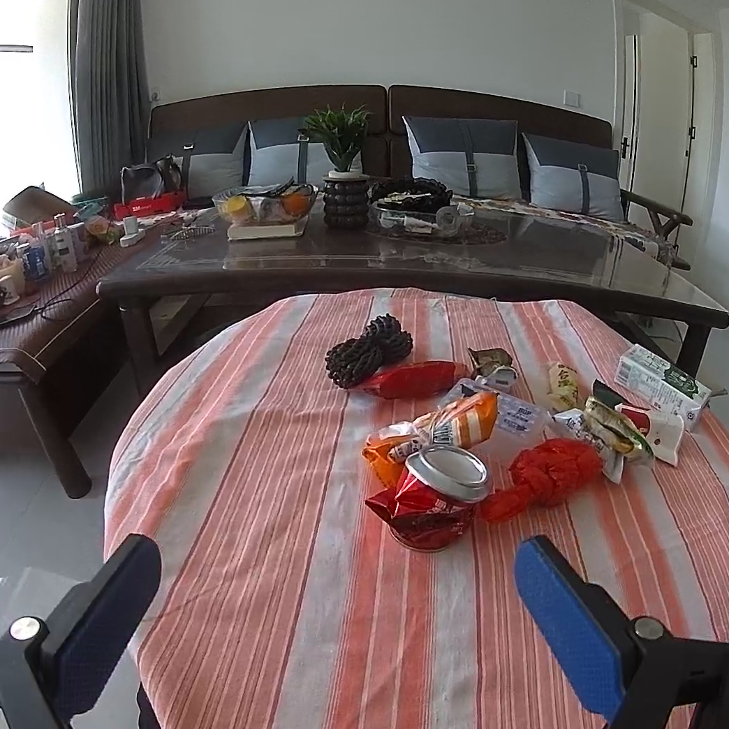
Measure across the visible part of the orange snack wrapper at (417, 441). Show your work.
Real size ≈ 10.8 cm
Edge pixels: (371, 466), (497, 401)
Apparent size = √((497 - 371)² + (466 - 401)²) = 142 px
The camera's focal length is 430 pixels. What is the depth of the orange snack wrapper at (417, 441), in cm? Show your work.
Depth = focal length · real size / apparent size = 430 · 10.8 / 142 = 32.7 cm
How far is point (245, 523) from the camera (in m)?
0.30
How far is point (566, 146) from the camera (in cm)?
166.7
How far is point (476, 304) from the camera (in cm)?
61.0
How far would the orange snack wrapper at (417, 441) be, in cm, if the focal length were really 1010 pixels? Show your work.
Depth = focal length · real size / apparent size = 1010 · 10.8 / 142 = 76.8 cm
